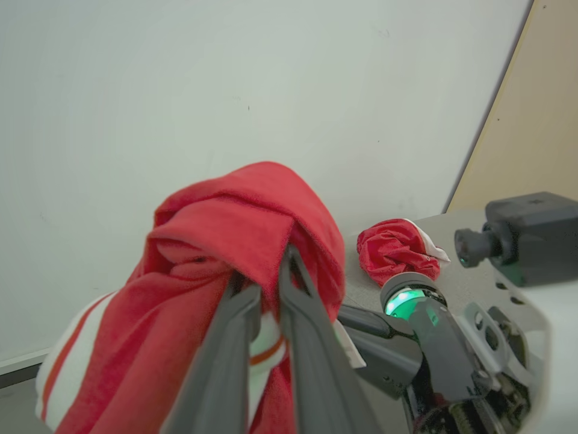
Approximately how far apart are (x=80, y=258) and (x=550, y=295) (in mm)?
672

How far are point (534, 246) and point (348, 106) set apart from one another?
2.747 feet

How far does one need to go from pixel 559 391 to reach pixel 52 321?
751mm

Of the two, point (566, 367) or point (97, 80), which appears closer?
point (566, 367)

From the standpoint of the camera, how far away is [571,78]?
1105mm

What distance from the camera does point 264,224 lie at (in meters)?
0.095

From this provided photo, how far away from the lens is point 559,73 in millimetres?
1161

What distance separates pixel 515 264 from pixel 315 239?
3.51 inches

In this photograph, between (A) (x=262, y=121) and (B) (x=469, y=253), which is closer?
(B) (x=469, y=253)

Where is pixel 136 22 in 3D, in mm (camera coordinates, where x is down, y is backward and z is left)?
(-324, -468, 252)

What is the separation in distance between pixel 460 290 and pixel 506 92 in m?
1.179

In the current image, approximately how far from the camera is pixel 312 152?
0.864 meters

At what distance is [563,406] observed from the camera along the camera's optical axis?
9.8cm

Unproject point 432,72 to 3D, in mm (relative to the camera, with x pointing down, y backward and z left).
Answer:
(-516, -1099, -513)

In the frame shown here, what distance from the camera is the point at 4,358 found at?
503 millimetres

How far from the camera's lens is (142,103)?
521mm

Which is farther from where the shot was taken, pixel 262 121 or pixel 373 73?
pixel 373 73

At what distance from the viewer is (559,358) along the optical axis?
102mm

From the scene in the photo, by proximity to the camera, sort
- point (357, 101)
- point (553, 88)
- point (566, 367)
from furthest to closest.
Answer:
point (553, 88)
point (357, 101)
point (566, 367)

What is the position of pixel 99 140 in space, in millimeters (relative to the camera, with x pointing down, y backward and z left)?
(-138, -494, 336)

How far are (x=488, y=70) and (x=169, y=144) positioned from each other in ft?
4.937

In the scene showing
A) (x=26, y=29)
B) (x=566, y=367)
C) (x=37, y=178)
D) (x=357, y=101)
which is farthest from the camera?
(x=357, y=101)

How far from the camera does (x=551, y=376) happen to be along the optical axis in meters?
0.100
